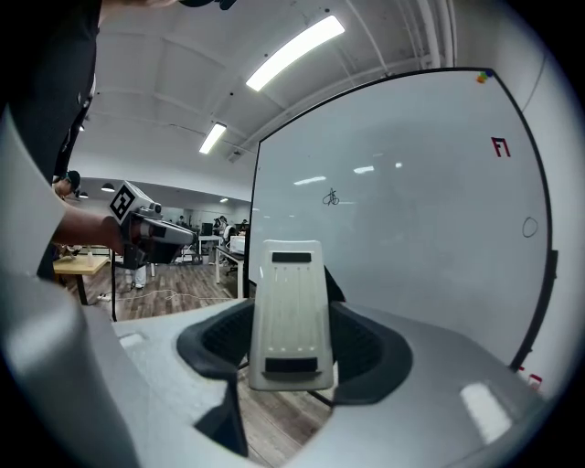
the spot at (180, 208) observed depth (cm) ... 431.3
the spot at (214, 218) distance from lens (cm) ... 522.2
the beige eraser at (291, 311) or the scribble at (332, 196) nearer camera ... beige eraser
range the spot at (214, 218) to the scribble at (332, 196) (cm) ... 583.4
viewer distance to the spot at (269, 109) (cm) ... 259.6
